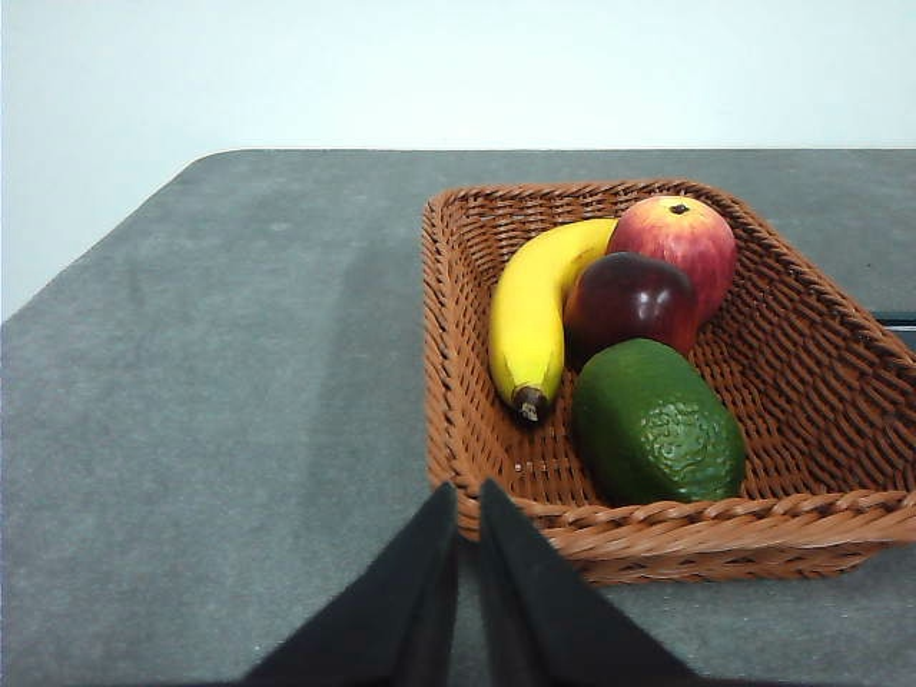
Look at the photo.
[INFO] gap fingertips the banana (cm): 20.1
[INFO] EE-frame delta to the red-orange fruit seen at column 676, row 236 (cm): right by 10.5, up by 0.5, forward by 22.7
[INFO] distance from camera to the dark maroon fruit seen at column 630, row 299 (cm): 29.7
[INFO] the brown wicker basket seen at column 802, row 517 offset from gripper (L/R) (cm): right by 9.7
[INFO] end effector to the brown wicker basket axial (cm): 5.7
[INFO] the avocado lateral side relative to the gripper: right
[INFO] the dark maroon fruit seen at column 630, row 299 horizontal offset from tool tip (cm): right by 7.3
